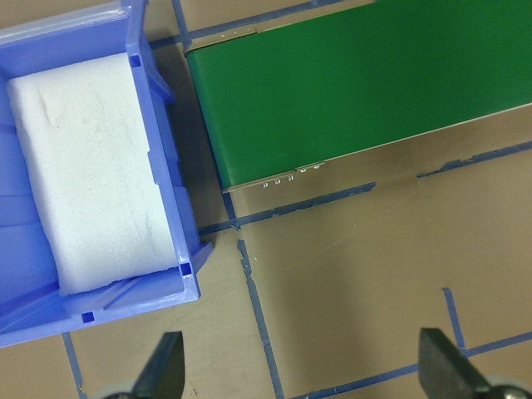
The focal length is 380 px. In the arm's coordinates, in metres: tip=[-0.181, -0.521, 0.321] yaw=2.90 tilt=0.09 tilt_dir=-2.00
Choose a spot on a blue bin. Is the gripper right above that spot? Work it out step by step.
Blue bin: pixel (34, 311)
Spot straight below the gripper: (274, 241)
Error right in the image ≈ -0.254 m
Error up in the image ≈ -0.060 m
Image right, in the arm's axes = (cos(yaw), sin(yaw)) = (cos(2.90), sin(2.90)) = (-0.971, 0.239)
Image up, in the arm's axes = (-sin(yaw), cos(yaw)) = (-0.239, -0.971)
Move = error right * image right + error up * image up = -0.254 * (-0.971, 0.239) + (-0.060) * (-0.239, -0.971) = (0.261, -0.002) m
Target = tip + move = (-0.181, -0.521) + (0.261, -0.002) = (0.080, -0.523) m
Distance to move = sqrt(0.261^2 + (-0.002)^2) = 0.261 m
Lined up (within 0.02 m)? 0.261 >= 0.02, so no
